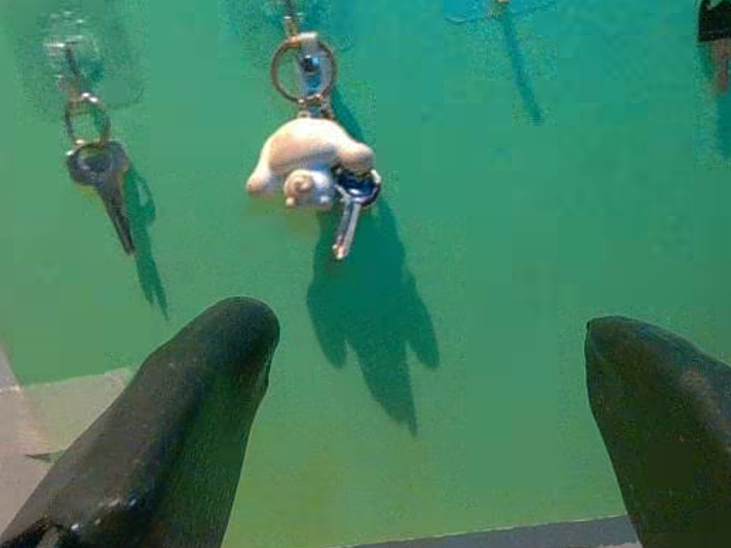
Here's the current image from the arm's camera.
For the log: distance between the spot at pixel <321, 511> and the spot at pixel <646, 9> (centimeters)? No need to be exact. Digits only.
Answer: 26
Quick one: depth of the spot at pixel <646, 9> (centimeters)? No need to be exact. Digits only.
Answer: 20
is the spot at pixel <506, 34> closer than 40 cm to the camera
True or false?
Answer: True
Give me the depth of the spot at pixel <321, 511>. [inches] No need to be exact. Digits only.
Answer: 11
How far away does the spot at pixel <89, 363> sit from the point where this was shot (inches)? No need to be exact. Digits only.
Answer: 10
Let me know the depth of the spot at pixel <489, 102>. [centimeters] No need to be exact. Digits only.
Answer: 22
